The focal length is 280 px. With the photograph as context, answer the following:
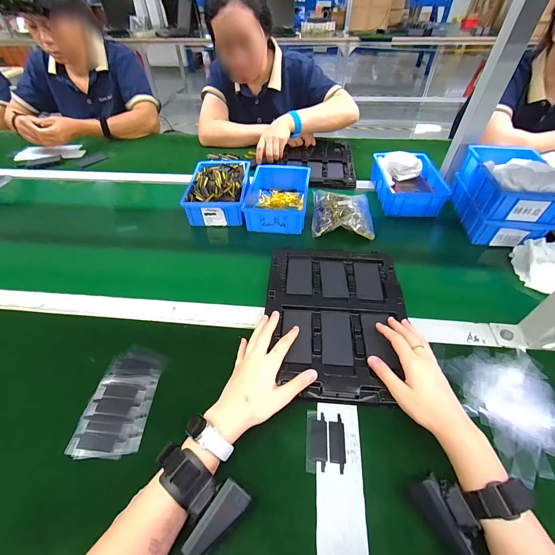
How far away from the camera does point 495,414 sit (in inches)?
14.32

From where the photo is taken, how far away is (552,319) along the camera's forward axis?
0.387 meters

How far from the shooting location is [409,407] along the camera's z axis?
329mm

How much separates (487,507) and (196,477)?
0.276m

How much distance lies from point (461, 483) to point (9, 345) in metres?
0.636

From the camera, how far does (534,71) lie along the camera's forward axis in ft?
2.769

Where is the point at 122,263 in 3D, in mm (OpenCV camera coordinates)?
(-613, -56, 1114)

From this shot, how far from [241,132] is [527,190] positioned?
2.487ft

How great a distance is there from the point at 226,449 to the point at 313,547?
4.99 inches

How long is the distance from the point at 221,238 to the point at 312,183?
28.6cm

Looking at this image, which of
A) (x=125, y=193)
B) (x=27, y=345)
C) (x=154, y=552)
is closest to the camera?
(x=154, y=552)

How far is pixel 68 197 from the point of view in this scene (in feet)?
3.796

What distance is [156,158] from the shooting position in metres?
0.930

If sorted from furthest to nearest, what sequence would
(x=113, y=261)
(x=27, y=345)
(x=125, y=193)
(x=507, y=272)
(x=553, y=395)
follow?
(x=125, y=193)
(x=113, y=261)
(x=507, y=272)
(x=27, y=345)
(x=553, y=395)

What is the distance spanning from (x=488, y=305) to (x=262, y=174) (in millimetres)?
614

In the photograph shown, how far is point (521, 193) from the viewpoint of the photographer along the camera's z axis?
50.3 centimetres

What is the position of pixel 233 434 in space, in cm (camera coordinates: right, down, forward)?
(-4.8, 17.0, 30.5)

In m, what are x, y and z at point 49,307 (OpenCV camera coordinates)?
(-0.402, 0.052, 0.494)

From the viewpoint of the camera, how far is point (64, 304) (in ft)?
1.646

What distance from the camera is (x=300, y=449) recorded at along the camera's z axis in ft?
1.114

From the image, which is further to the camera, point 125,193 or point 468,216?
point 125,193

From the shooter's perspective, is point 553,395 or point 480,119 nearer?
point 553,395

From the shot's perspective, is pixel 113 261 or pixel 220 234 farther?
pixel 113 261
